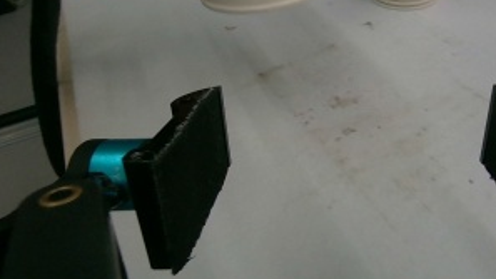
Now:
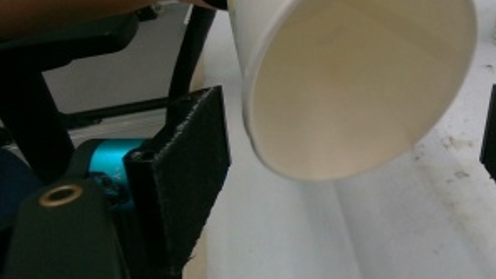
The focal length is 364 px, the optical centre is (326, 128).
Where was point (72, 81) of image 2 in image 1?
out of view
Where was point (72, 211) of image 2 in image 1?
on the gripper
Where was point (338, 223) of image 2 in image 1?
[235, 199]
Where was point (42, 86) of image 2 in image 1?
out of view
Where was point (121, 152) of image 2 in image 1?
on the gripper
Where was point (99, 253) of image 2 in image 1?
on the gripper
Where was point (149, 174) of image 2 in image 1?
on the gripper
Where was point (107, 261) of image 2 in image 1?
on the gripper
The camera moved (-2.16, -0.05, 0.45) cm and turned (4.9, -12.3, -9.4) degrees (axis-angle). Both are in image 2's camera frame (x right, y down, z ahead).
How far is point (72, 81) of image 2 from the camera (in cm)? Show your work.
Match in image 1: out of view, so can't triangulate
Estimated depth ≈ 153.9 cm
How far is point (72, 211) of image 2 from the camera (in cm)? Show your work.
Match in image 1: it moves with the camera, so can't triangulate
Estimated depth ≈ 6.0 cm
